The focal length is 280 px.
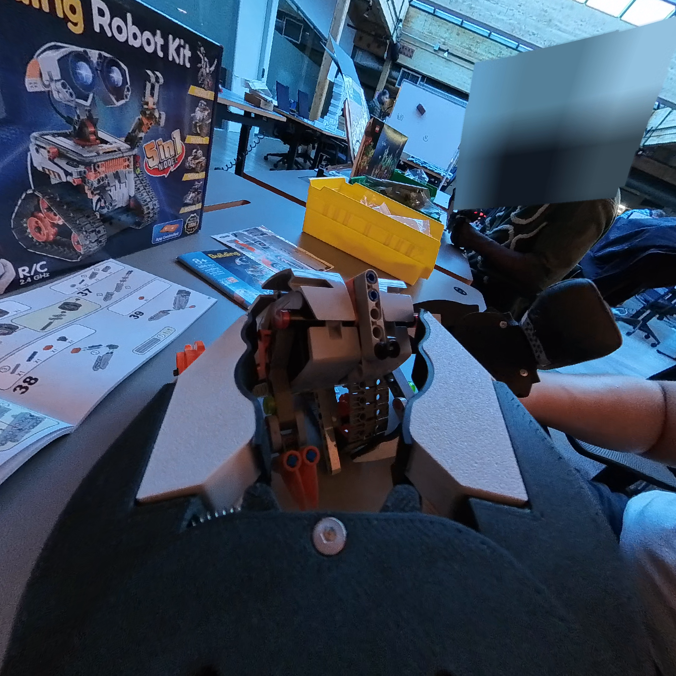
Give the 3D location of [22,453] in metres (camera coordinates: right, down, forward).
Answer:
(-0.169, 0.062, 0.152)

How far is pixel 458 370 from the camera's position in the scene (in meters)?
0.094

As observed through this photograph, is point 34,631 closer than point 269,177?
Yes

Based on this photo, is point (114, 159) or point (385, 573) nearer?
point (385, 573)

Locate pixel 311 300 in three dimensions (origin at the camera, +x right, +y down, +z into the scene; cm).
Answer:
(-1.1, -1.5, 11.6)

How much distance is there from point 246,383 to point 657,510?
1.832 ft

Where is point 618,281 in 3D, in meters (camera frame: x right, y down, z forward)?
(0.947, -0.191, 0.956)

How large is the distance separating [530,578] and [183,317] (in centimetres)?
31.5

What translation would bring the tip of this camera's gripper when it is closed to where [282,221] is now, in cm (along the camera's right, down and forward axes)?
(-12.0, -23.8, 46.0)

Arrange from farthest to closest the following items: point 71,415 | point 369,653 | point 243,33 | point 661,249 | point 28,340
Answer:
point 243,33
point 661,249
point 28,340
point 71,415
point 369,653

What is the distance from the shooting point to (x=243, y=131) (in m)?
2.773

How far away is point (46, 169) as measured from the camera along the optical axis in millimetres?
221

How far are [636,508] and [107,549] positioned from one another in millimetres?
610

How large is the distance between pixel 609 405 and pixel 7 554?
504 mm

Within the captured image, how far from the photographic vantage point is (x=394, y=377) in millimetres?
219

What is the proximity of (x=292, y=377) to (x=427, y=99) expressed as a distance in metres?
4.136

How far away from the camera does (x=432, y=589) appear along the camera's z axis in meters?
0.044

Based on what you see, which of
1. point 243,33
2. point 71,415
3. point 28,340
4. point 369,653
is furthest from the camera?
point 243,33

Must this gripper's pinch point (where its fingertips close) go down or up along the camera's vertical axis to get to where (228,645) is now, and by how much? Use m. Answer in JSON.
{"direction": "down", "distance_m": 0.057}

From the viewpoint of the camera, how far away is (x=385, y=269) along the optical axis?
1.924ft

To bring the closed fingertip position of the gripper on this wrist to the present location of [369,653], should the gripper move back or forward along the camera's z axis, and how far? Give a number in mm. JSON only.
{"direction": "back", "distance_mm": 114}

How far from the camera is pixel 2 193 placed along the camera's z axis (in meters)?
0.204

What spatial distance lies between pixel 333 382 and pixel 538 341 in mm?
156

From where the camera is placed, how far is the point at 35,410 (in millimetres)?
179

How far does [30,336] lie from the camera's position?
211 mm

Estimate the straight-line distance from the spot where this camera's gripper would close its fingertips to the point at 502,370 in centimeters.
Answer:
15.5

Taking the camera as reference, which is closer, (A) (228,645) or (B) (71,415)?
(A) (228,645)
